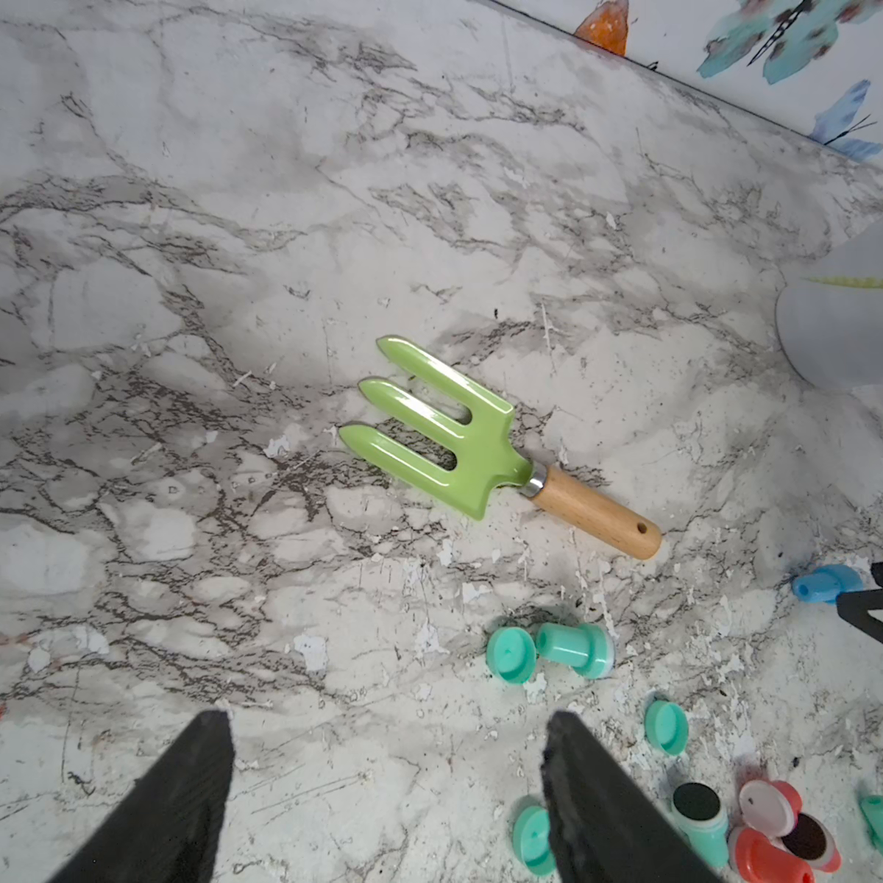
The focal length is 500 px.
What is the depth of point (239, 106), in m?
0.265
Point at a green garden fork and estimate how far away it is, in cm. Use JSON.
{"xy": [489, 467], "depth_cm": 27.5}
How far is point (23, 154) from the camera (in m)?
0.220
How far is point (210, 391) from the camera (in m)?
0.231
